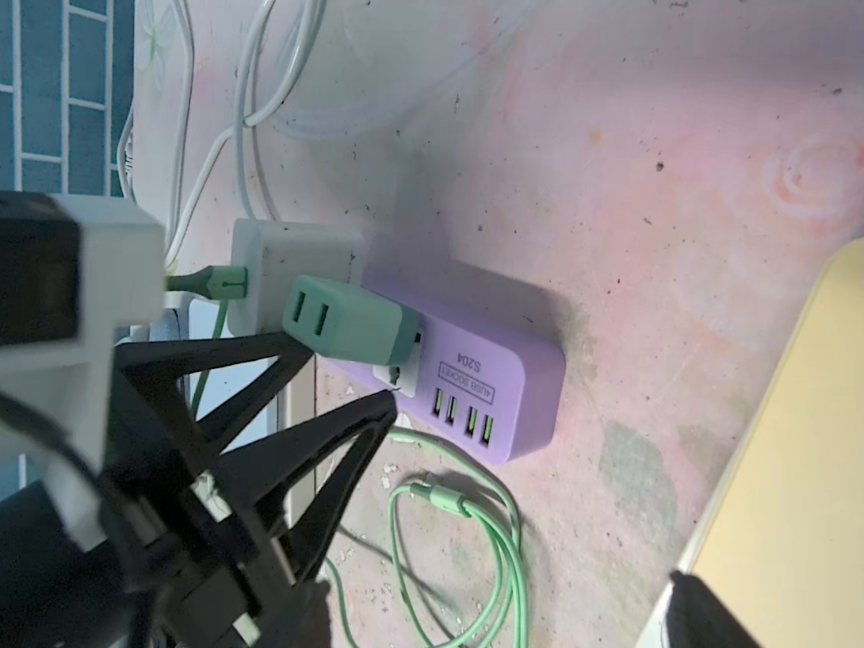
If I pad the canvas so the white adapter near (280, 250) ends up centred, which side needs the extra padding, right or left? left
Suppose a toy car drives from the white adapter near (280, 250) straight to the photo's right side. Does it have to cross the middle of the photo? yes
